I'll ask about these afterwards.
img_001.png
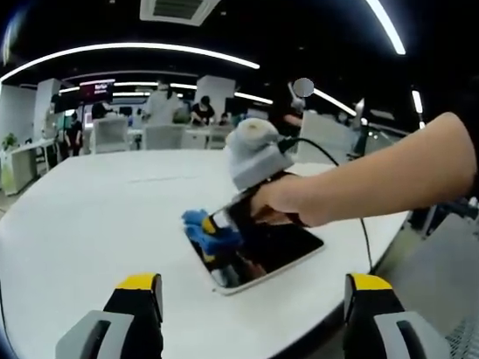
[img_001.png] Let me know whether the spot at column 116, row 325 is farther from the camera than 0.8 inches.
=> yep
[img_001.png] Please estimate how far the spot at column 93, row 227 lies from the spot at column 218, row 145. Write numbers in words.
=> one hundred twenty-five inches
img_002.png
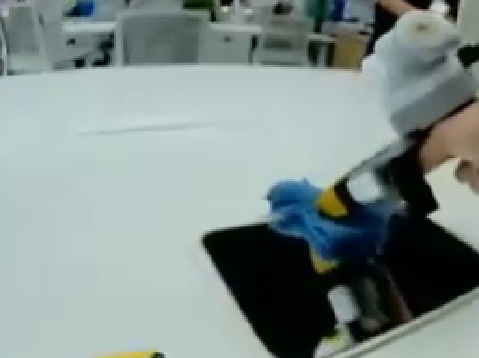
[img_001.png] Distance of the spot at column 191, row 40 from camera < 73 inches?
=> nope
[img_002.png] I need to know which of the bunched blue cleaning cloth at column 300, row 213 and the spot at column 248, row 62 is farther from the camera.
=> the spot at column 248, row 62
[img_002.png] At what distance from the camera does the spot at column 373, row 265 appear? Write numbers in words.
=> twelve inches
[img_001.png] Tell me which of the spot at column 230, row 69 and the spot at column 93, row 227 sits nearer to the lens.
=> the spot at column 93, row 227
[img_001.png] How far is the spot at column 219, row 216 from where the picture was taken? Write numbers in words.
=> ten inches
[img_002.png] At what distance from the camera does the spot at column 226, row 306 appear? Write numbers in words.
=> ten inches
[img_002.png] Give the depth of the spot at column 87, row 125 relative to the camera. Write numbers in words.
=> twenty-four inches
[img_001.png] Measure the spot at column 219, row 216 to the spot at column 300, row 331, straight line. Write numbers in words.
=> seven inches
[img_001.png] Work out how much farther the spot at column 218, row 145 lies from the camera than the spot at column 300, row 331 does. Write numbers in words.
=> one hundred twenty-seven inches
